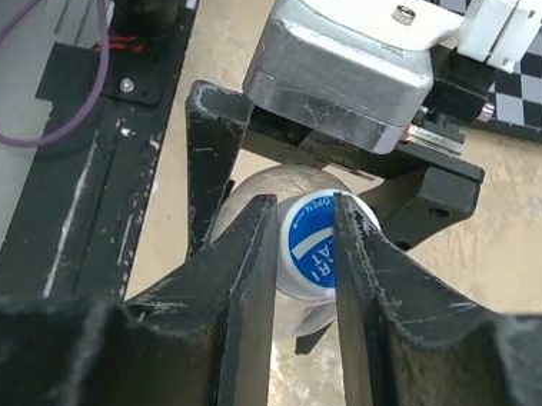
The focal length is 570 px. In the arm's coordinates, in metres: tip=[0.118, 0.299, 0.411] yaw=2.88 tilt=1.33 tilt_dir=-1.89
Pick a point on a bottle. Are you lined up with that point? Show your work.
Bottle: pixel (313, 246)
Spot straight below the gripper: (199, 343)
Error right in the picture ≈ 0.004 m
Error up in the picture ≈ -0.010 m, after correcting for the viewing angle (in raw pixels, the point is above the landing spot)
Picture right, in the arm's axes = (cos(yaw), sin(yaw)) = (cos(2.88), sin(2.88)) = (-0.966, 0.259)
Picture up, in the arm's axes = (-sin(yaw), cos(yaw)) = (-0.259, -0.966)
Move = error right × picture right + error up × picture up = 0.004 × (-0.966, 0.259) + (-0.010) × (-0.259, -0.966) = (-0.001, 0.011) m
New position = tip + move = (0.118, 0.299) + (-0.001, 0.011) = (0.117, 0.310) m
Distance to move = √((-0.001)² + 0.011²) = 0.011 m
Lined up (within 0.02 m)? 0.011 < 0.02, so yes
